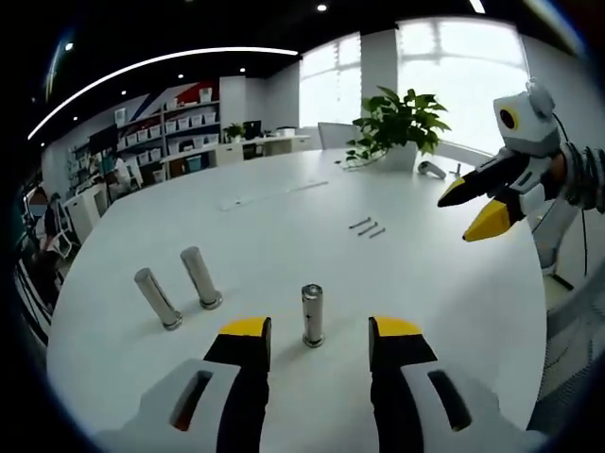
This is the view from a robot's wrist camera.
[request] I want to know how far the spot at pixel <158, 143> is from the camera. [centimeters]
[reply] 329.6
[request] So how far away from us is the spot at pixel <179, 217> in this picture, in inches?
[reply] 14.5
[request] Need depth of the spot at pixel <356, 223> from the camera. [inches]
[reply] 13.2
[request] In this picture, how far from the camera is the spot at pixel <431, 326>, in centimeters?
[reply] 15.3
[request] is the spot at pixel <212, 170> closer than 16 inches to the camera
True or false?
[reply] false
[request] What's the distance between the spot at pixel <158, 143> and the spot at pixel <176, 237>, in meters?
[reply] 4.999
